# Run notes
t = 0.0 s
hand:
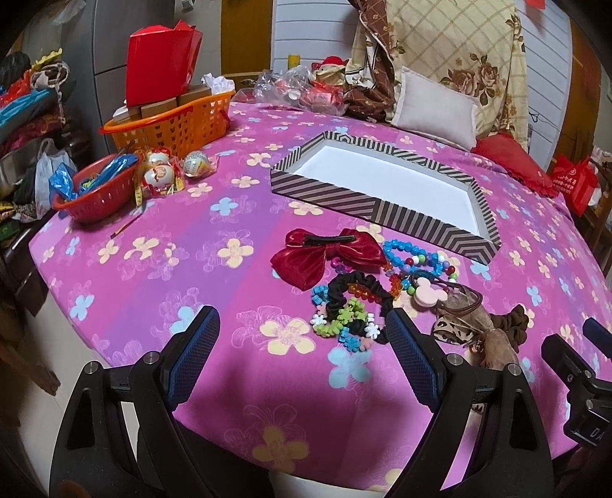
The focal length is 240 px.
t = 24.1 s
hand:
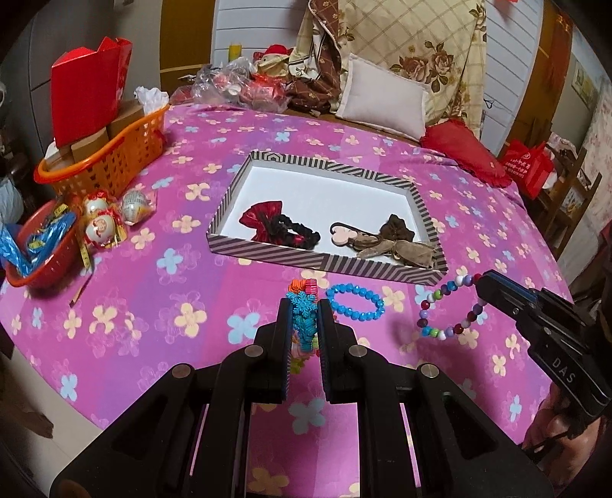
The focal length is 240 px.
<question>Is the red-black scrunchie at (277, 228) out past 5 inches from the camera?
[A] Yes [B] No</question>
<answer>A</answer>
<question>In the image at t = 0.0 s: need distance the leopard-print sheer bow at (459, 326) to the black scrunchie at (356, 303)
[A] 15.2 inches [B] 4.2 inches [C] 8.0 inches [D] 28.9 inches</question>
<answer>B</answer>
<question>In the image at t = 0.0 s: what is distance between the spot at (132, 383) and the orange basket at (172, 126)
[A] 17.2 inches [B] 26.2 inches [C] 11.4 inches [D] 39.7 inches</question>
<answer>A</answer>
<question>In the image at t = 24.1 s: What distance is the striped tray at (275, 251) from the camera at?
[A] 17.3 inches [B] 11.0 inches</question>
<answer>B</answer>
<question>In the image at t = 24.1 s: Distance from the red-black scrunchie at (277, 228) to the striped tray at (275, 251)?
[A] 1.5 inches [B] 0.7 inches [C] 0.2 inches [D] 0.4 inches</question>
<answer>A</answer>
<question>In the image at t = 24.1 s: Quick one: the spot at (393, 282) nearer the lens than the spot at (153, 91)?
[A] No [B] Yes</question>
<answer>B</answer>
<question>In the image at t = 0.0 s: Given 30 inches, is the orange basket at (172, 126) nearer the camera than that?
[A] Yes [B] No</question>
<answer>A</answer>
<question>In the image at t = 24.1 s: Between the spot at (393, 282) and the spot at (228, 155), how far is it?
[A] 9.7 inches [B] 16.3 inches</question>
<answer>B</answer>
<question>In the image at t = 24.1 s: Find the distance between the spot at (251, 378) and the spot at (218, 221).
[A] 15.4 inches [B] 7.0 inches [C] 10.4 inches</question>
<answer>C</answer>
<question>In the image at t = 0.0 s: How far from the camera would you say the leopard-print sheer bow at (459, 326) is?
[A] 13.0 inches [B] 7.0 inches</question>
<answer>B</answer>
